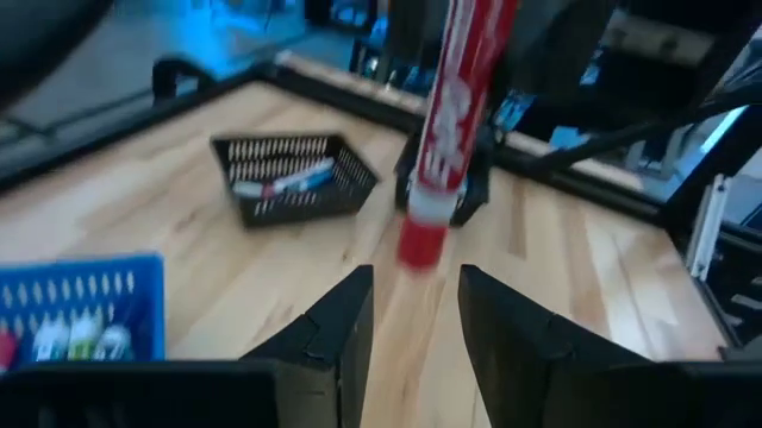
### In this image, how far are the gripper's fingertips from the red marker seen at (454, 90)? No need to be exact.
59 millimeters

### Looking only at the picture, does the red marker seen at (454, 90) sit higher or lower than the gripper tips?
Higher

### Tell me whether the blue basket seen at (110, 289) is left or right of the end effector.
Left

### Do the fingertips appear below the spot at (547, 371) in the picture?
No

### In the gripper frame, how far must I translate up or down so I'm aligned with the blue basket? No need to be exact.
Down by 79 millimeters

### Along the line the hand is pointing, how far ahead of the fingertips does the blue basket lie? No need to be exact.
130 millimeters

